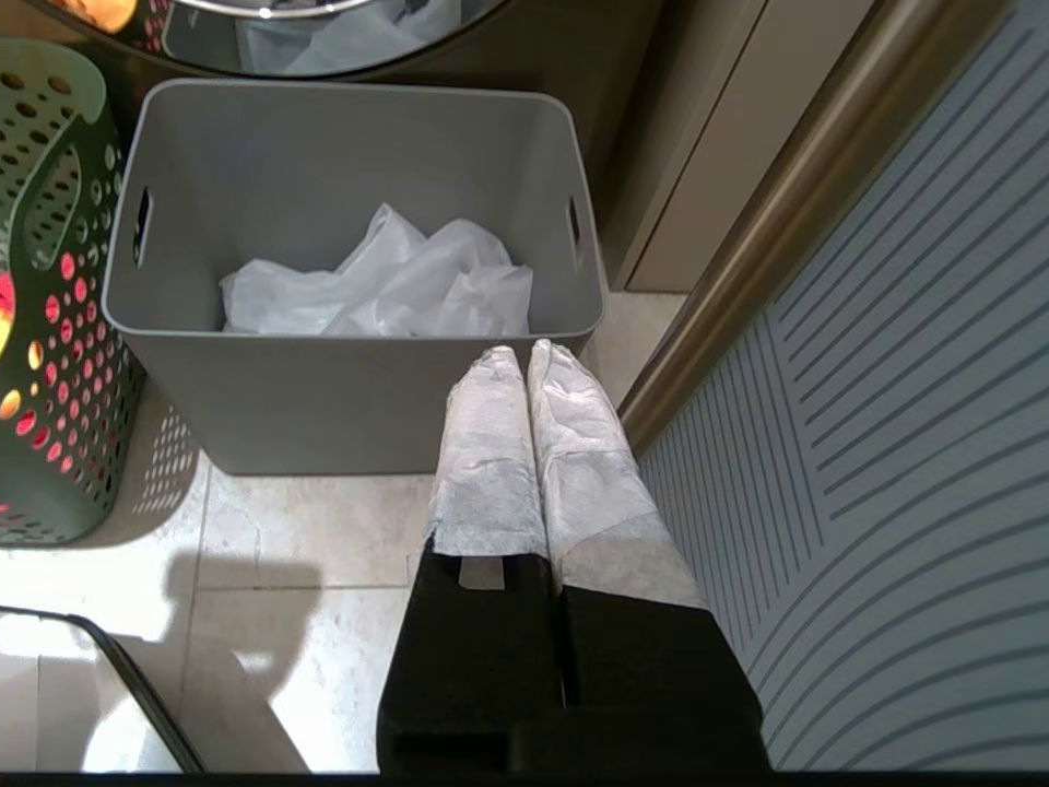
Question: Camera-to-grey bin near (333,406) range in centimetres? Roughly is fine.
Answer: about 59 centimeters

Question: Camera-to-ribbed grey panel near (911,436) range in centimetres? Roughly is fine.
Answer: about 27 centimeters

Question: teleop here, will the grey bin near (333,406) fit between the pads at 20 centimeters open? Return a boolean.
Answer: false

